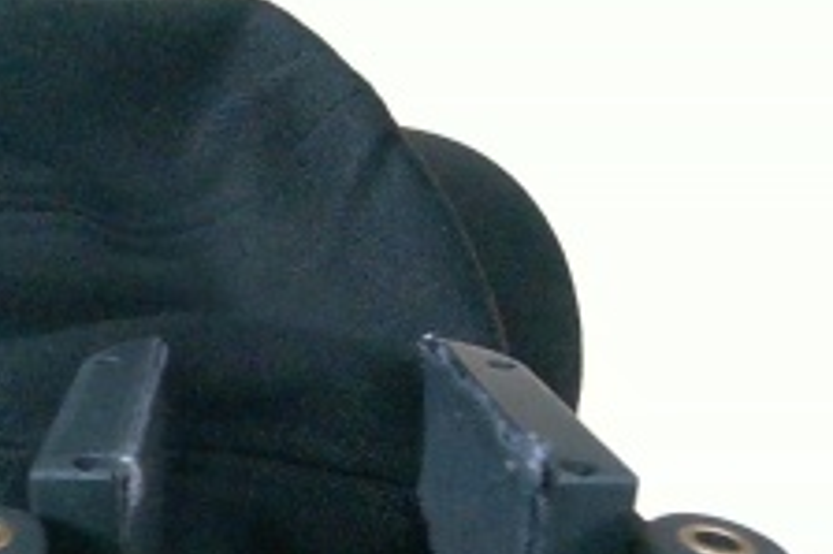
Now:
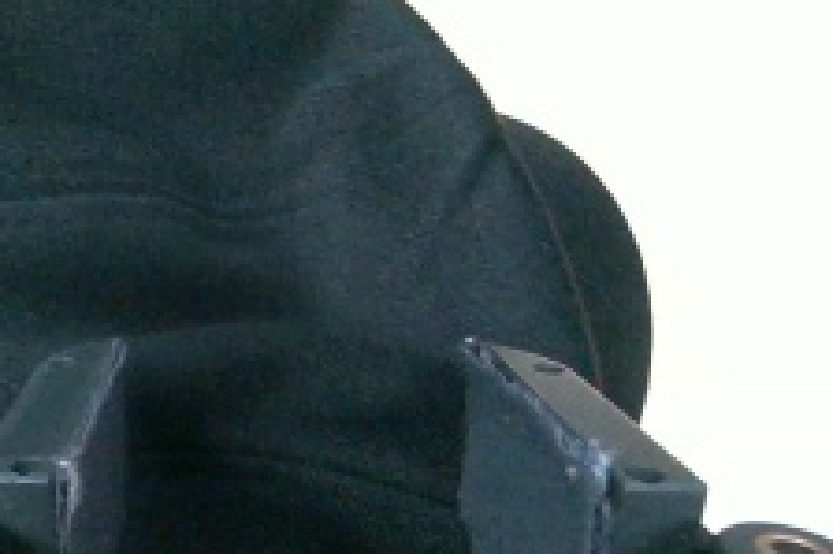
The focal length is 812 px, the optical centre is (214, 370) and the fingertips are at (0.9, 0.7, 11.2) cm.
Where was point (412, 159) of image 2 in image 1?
[314, 161]
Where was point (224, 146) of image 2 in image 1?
[135, 168]
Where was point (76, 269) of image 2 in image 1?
out of view
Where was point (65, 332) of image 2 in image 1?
out of view
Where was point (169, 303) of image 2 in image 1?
[79, 312]
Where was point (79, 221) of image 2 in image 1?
out of view
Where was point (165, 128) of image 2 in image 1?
[73, 153]
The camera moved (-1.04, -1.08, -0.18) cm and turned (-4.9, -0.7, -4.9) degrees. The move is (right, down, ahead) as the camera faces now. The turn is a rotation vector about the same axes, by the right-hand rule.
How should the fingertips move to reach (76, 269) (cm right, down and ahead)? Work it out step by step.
In image 1: out of view, so can't triangulate
Depth by eye ≈ 11.3 cm
Right of the camera = (x - centre x) · depth / focal length = (76 - 214) · 11.3 / 812 = -1.9 cm
Down from the camera = (y - centre y) · depth / focal length = (269 - 370) · 11.3 / 812 = -1.4 cm
From the fingertips = (right, down, depth) - fingertips = (-1.9, -1.4, 11.3) - (0.9, 0.7, 11.2) = (-2.8, -2.1, 0.1) cm
Between the fingers? no
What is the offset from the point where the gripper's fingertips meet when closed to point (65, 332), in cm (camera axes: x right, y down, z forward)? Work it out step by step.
In image 1: out of view, so can't triangulate
Depth by eye ≈ 11.1 cm
Right of the camera = (x - centre x) · depth / focal length = (65 - 214) · 11.1 / 812 = -2.0 cm
Down from the camera = (y - centre y) · depth / focal length = (332 - 370) · 11.1 / 812 = -0.5 cm
From the fingertips = (right, down, depth) - fingertips = (-2.0, -0.5, 11.1) - (0.9, 0.7, 11.2) = (-2.9, -1.2, -0.1) cm
Between the fingers? maybe
